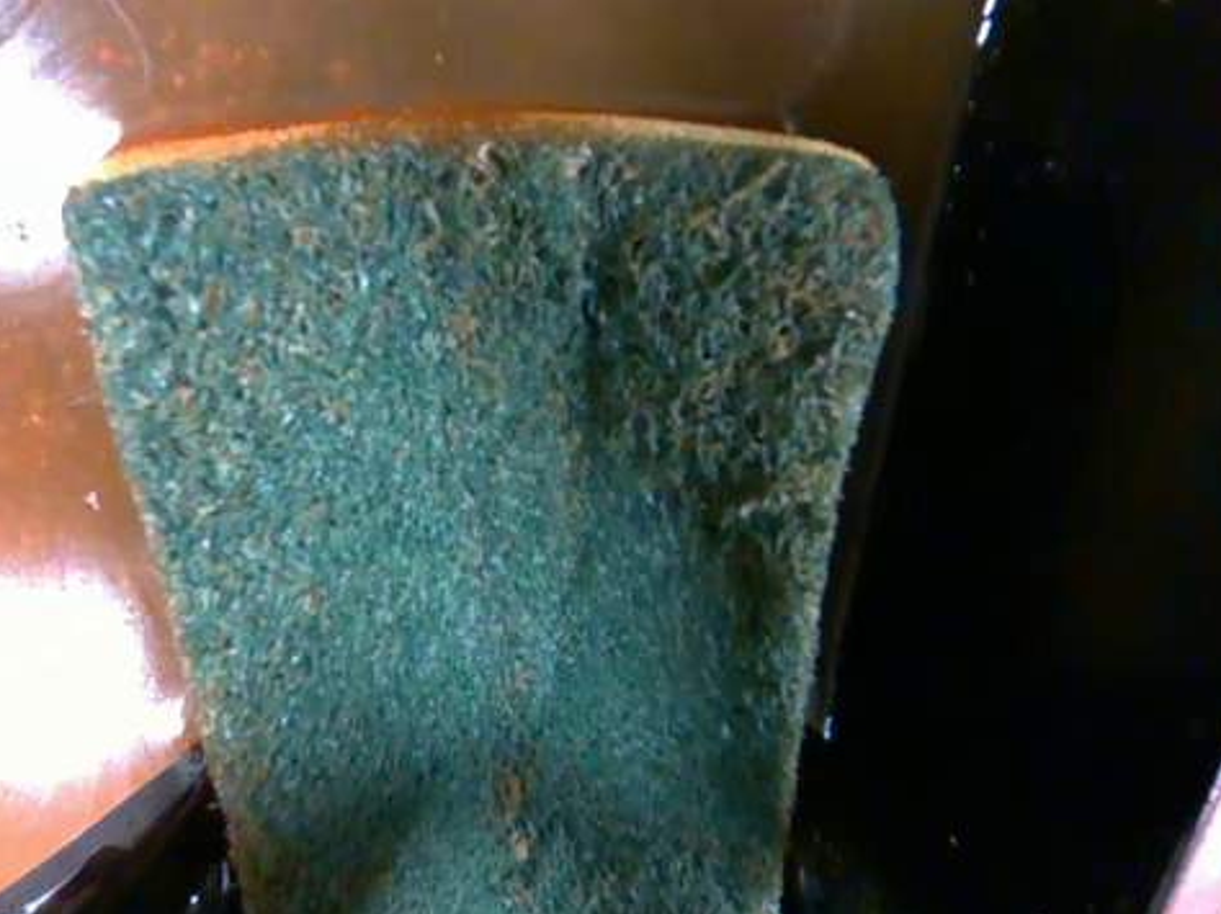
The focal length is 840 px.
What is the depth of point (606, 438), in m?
0.069
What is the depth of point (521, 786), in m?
0.079
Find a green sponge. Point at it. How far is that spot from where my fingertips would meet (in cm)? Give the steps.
Where the fingertips would meet: pixel (510, 758), depth: about 9.5 cm
Green sponge: pixel (493, 513), depth: about 7.2 cm
Forward = object depth - fingertip depth = 7.2 - 9.5 = -2.3 cm
Right of the fingertips: about -0.1 cm
Down from the fingertips: about -2.9 cm
Distance = sqrt(forward^2 + right^2 + down^2) = sqrt((-2.3)^2 + (-0.1)^2 + (-2.9)^2) = 3.7 cm
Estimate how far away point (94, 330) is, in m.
0.064
